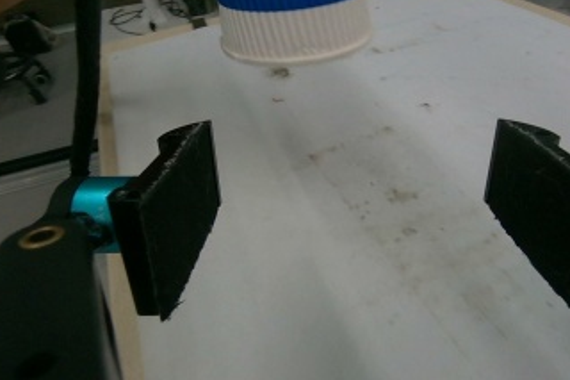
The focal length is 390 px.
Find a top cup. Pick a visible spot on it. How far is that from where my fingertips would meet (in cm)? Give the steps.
Where the fingertips would meet: pixel (352, 187), depth ≈ 11.2 cm
Top cup: pixel (294, 16), depth ≈ 16.2 cm
Forward = object depth - fingertip depth = 16.2 - 11.2 = 5.0 cm
Right of the fingertips ≈ -2.0 cm
Down from the fingertips ≈ -6.9 cm
Distance = √(forward² + right² + down²) = √(5.0² + (-2.0)² + (-6.9)²) = 8.8 cm
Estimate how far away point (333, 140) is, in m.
0.316
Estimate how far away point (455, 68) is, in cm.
39.3
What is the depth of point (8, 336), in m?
0.048
